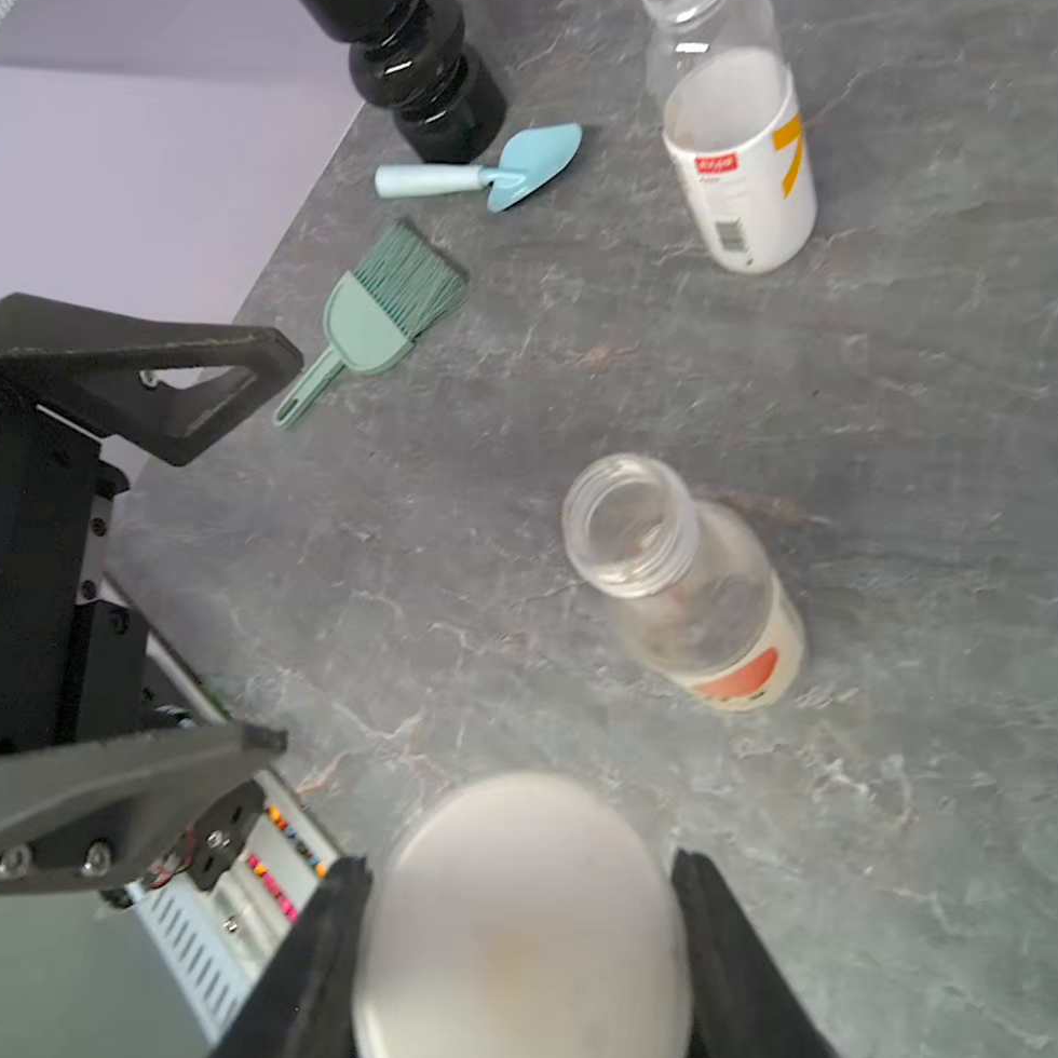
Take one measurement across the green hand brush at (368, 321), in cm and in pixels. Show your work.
True span ≈ 18.9 cm
Edges: (275, 420), (435, 252)
Span in pixels = √((435 - 275)² + (420 - 252)²) = 232 px
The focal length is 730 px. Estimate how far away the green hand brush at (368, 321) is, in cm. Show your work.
Depth = focal length · true span / span in pixels = 730 · 18.9 / 232 = 59.5 cm
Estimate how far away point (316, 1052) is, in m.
0.070
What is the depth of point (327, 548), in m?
0.546
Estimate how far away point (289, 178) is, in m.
0.744
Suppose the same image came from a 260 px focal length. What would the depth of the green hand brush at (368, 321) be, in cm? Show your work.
Depth = focal length · true span / span in pixels = 260 · 18.9 / 232 = 21.2 cm
